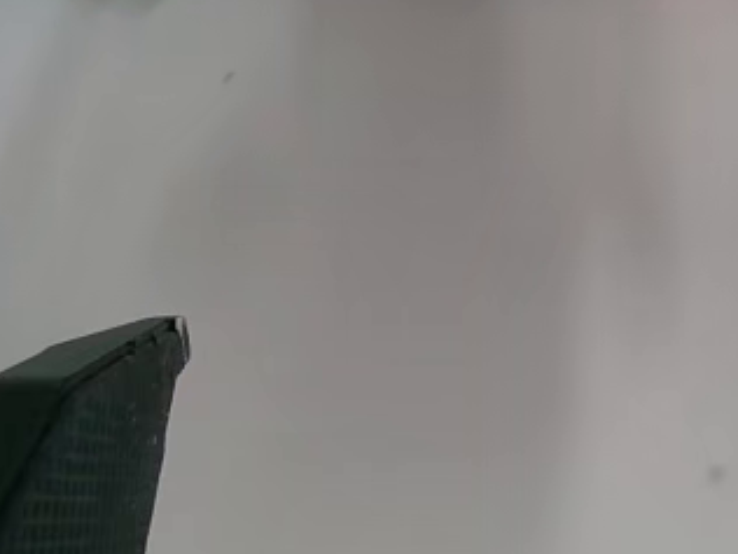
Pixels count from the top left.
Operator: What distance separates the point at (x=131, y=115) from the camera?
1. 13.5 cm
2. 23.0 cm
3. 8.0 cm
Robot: 2
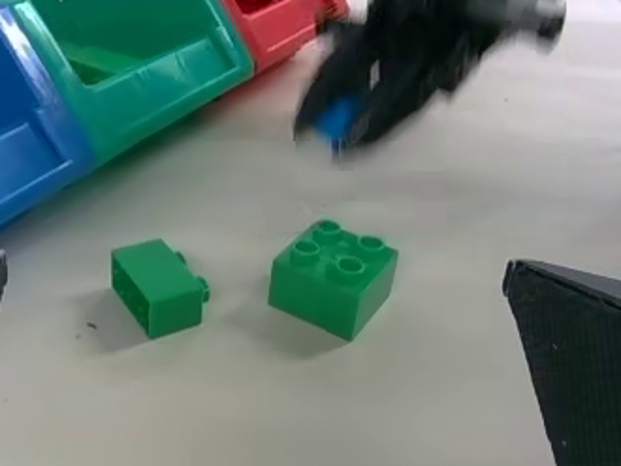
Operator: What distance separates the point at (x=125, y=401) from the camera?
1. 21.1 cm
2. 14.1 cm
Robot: 1
